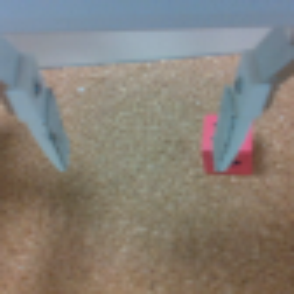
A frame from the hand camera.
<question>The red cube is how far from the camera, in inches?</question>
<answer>10.9</answer>
